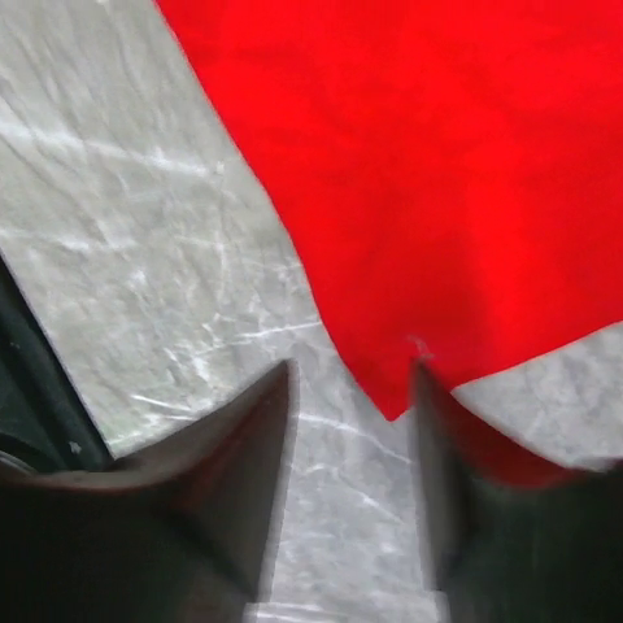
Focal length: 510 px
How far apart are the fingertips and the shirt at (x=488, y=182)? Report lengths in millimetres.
69 millimetres
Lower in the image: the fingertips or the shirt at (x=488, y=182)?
the fingertips
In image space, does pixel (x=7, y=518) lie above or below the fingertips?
below
